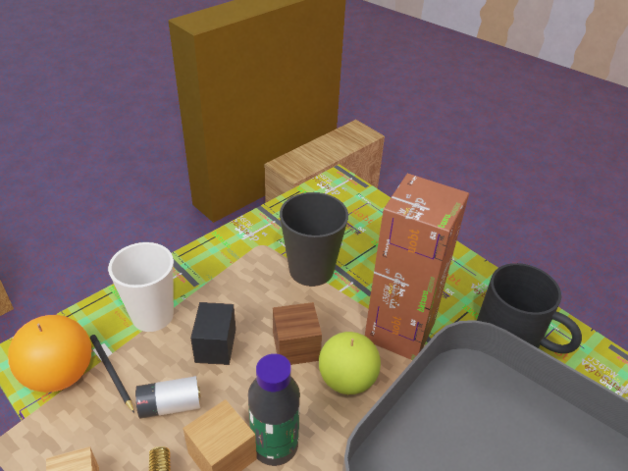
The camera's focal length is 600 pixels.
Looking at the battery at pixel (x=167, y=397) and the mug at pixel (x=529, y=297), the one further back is the mug.
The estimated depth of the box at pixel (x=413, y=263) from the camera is 588 millimetres.
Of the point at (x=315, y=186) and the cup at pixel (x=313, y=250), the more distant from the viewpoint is the point at (x=315, y=186).
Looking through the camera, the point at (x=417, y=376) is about 659 millimetres away.
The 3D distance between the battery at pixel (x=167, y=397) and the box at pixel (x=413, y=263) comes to 279 millimetres.
